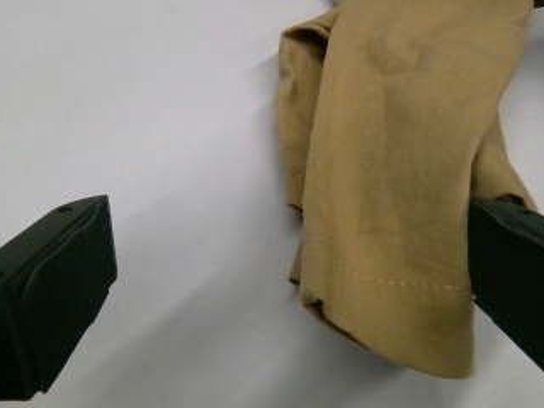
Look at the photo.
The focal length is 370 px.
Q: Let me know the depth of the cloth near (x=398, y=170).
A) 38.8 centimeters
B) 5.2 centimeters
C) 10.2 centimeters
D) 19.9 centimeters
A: C
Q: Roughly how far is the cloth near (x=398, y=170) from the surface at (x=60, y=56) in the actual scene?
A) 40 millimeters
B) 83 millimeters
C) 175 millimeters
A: C
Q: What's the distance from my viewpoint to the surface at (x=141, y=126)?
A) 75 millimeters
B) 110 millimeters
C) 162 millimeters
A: C
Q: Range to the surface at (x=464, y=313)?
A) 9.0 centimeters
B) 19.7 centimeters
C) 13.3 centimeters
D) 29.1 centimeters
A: A
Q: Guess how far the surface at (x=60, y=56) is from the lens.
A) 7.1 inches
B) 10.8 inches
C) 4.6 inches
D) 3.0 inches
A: A
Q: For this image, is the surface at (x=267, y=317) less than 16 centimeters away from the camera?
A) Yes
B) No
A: A
